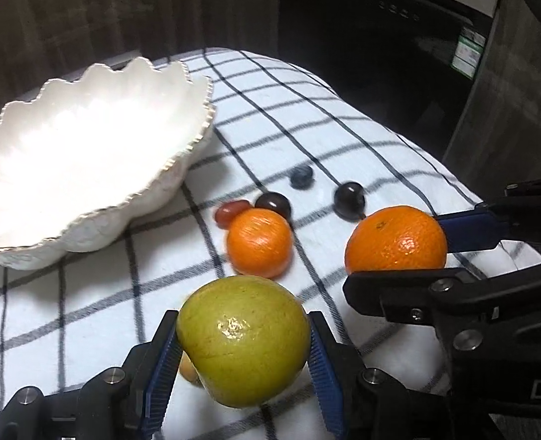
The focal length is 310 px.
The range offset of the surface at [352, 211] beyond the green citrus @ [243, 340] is 14.3 centimetres.
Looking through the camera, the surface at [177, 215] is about 23.5 centimetres away.
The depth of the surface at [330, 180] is 26.2 centimetres.
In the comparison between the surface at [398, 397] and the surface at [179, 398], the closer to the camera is the surface at [398, 397].
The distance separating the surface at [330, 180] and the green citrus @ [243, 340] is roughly 20.0 centimetres.
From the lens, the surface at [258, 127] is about 31.5 centimetres away.
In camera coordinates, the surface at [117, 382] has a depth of 6.4 centimetres.
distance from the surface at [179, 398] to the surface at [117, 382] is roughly 9.9 centimetres
